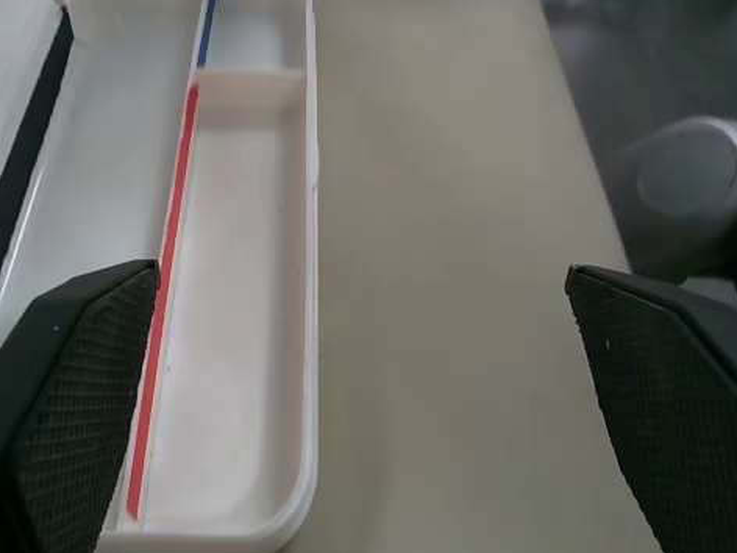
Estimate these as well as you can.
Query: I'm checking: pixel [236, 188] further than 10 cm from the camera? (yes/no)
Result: Yes
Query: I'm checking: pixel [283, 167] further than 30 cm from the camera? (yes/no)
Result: No
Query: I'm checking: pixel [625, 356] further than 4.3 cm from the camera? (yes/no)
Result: Yes
